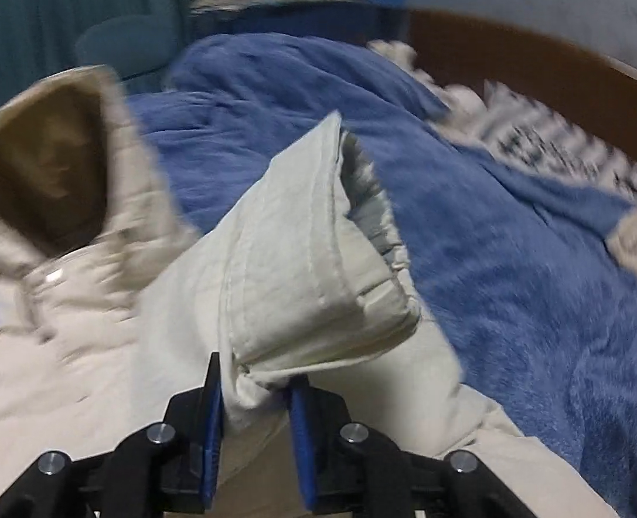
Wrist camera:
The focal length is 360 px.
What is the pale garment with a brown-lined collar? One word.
Jacket
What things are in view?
Pale jacket, blue blanket, striped fabric, brown headboard, gripper
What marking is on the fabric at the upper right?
It has dark lettering and stripes on a pale background.
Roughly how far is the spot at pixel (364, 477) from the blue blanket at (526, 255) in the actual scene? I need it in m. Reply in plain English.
That's roughly 0.377 m.
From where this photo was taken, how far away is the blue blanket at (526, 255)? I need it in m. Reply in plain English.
0.361 m.
